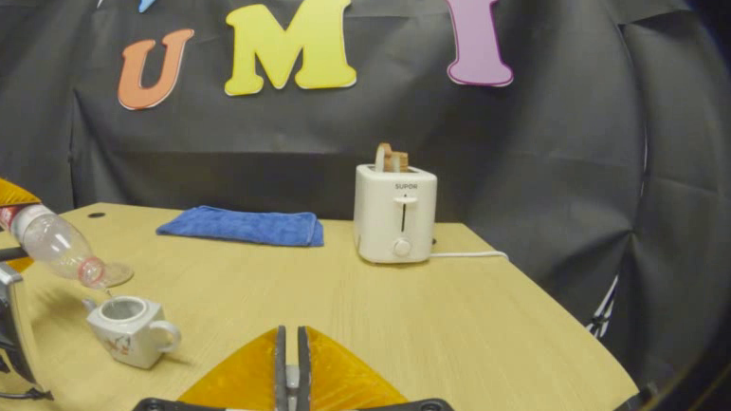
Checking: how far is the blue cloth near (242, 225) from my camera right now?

~592 millimeters

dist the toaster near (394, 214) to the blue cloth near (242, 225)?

~329 millimeters

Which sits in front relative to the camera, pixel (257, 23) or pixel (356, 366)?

Pixel (356, 366)

